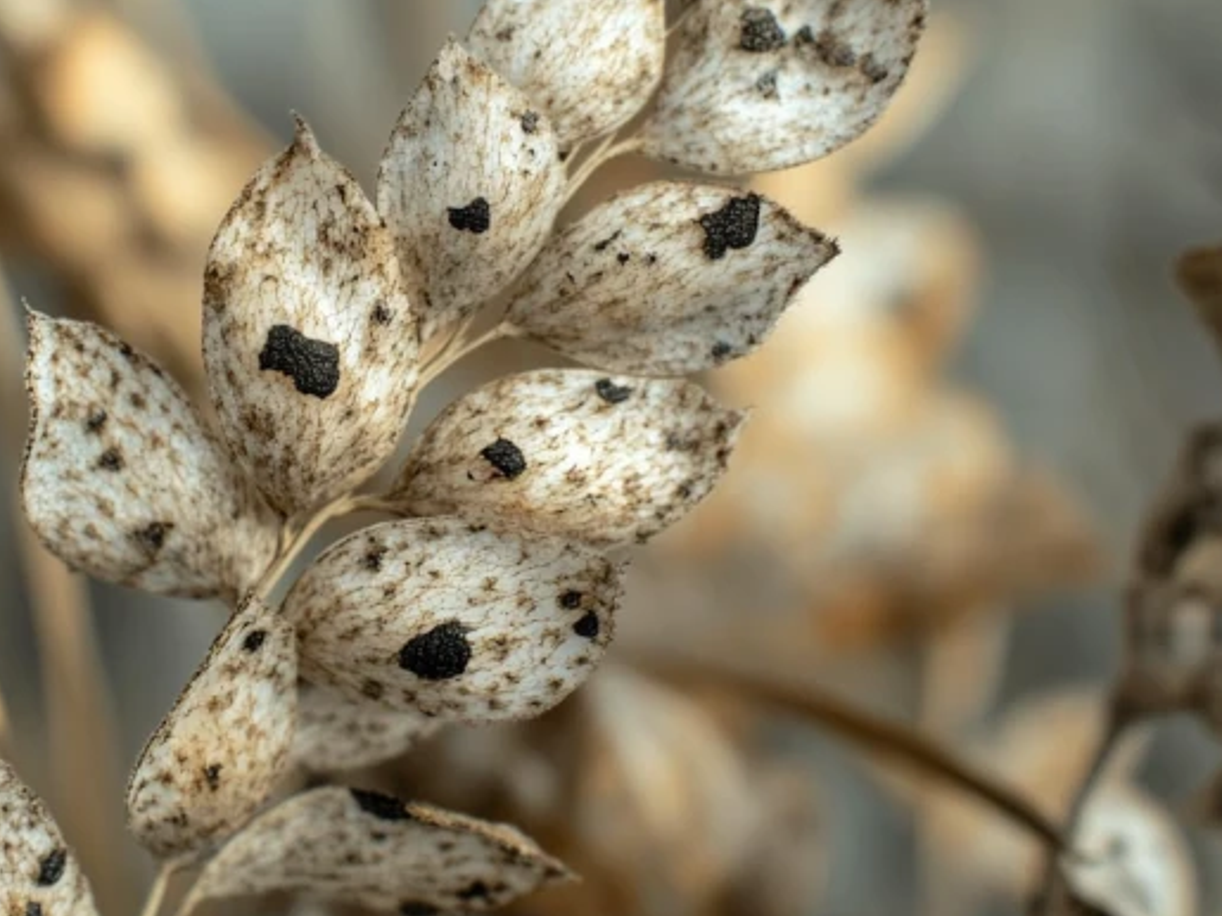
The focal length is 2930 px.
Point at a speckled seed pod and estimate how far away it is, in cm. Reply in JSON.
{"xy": [309, 331], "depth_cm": 9.2}
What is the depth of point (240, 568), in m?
0.098
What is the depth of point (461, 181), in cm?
9.3
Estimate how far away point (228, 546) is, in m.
0.097
